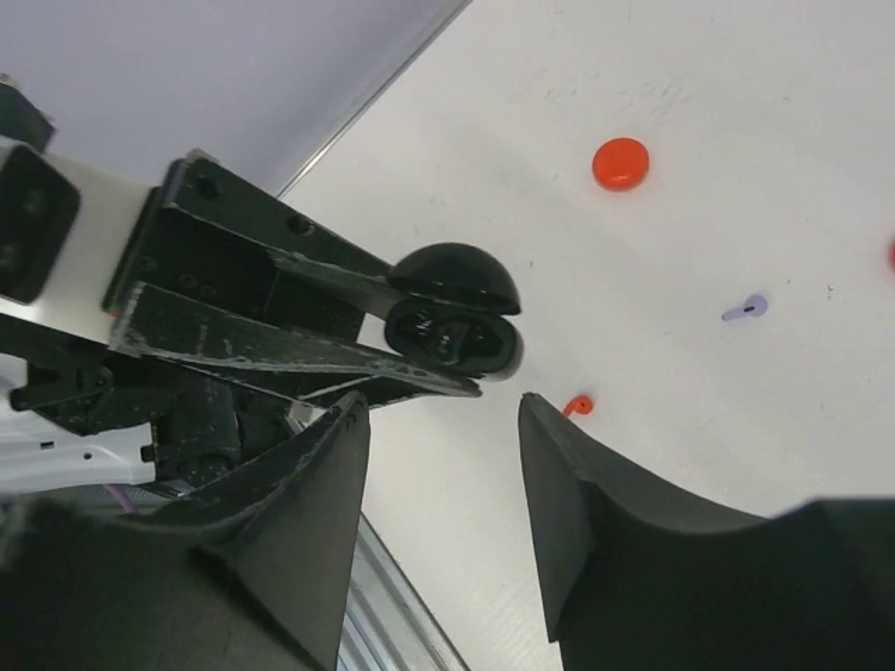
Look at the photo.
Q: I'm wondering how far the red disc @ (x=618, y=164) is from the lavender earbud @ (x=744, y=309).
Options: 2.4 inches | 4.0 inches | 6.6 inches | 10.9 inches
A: 6.6 inches
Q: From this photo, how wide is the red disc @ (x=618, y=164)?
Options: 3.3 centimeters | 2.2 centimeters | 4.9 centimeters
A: 4.9 centimeters
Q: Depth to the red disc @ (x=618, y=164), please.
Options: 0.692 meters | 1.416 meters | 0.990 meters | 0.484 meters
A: 0.484 meters
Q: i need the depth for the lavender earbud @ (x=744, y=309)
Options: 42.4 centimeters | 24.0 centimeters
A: 42.4 centimeters
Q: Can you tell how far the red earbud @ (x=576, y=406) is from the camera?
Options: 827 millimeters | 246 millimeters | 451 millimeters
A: 451 millimeters
